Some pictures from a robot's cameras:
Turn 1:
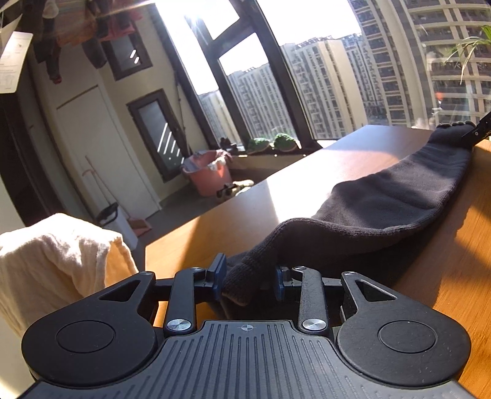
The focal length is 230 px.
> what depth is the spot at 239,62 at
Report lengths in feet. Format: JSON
{"result_ft": 5.1}
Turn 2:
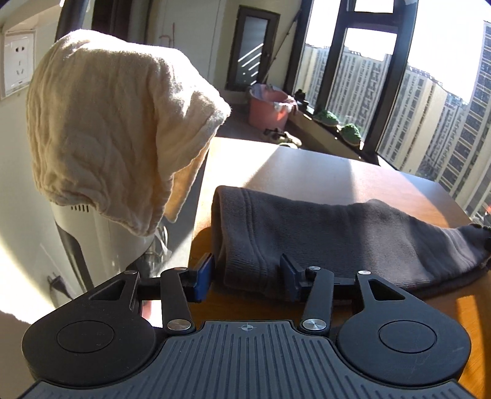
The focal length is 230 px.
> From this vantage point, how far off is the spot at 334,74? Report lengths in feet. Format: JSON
{"result_ft": 5.4}
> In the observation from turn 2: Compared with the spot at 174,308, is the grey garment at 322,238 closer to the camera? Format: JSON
{"result": false}
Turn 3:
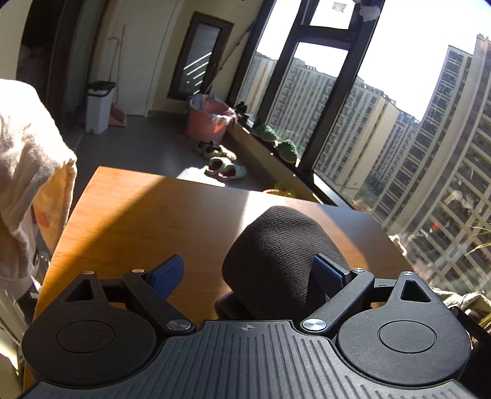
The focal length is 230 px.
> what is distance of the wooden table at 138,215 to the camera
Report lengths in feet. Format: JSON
{"result_ft": 0.9}
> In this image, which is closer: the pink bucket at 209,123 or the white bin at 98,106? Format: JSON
{"result": "white bin"}
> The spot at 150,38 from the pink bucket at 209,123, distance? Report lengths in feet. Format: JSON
{"result_ft": 3.7}
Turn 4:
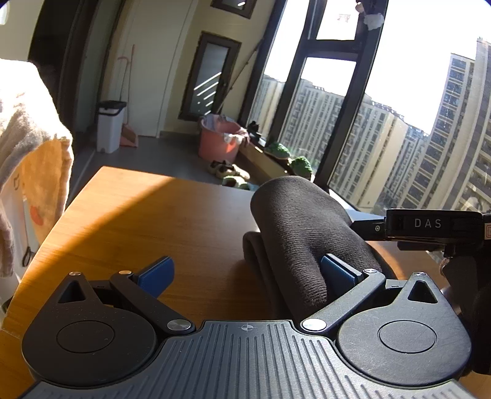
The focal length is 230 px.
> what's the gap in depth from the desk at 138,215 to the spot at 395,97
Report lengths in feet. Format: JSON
{"result_ft": 2.6}
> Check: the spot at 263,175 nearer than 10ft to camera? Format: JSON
{"result": true}
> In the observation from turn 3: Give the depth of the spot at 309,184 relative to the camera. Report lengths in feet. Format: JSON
{"result_ft": 4.7}
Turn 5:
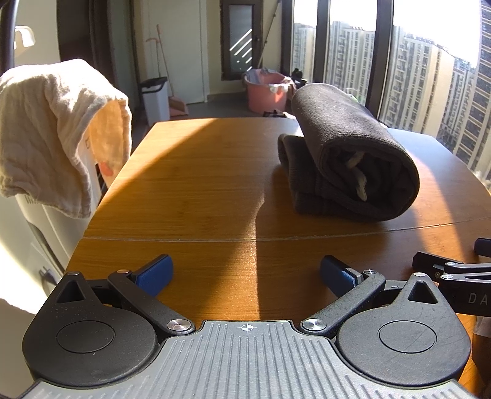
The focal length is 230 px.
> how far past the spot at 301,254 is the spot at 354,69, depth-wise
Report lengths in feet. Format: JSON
{"result_ft": 3.7}
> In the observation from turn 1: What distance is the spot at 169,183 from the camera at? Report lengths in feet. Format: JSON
{"result_ft": 8.1}
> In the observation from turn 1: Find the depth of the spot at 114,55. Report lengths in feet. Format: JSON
{"result_ft": 6.0}
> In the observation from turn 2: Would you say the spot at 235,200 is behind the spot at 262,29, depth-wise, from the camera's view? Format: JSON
{"result": false}
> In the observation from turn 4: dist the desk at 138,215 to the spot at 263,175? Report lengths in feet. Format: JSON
{"result_ft": 5.7}
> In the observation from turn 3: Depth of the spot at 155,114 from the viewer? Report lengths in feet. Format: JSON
{"result_ft": 7.2}
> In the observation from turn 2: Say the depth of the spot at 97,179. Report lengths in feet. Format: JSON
{"result_ft": 0.5}
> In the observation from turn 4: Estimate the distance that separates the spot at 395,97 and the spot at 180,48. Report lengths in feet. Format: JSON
{"result_ft": 6.5}
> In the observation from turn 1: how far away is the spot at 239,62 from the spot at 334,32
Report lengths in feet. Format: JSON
{"result_ft": 2.8}
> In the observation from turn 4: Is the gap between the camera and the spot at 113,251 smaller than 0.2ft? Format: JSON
{"result": false}
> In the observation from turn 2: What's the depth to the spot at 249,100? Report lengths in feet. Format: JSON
{"result_ft": 6.6}
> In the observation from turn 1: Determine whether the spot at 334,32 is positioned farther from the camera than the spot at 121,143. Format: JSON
{"result": false}
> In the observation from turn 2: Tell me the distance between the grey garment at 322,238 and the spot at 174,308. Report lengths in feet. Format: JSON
{"result_ft": 0.4}
